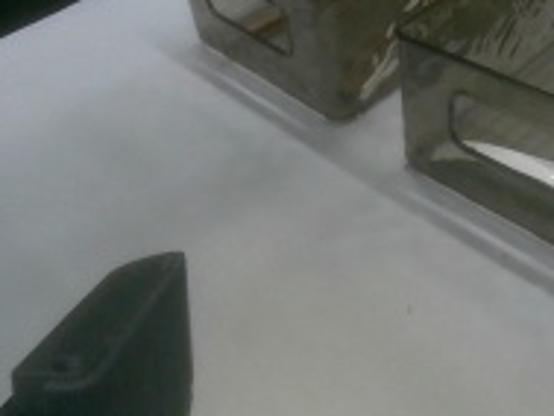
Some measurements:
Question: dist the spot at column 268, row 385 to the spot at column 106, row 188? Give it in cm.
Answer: roughly 16.0cm

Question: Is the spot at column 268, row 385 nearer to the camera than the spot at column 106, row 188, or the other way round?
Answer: The spot at column 268, row 385 is closest.

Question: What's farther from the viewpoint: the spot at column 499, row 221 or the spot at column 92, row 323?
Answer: The spot at column 499, row 221, it's more distant.

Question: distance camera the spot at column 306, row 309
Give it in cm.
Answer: 27.6cm or so.

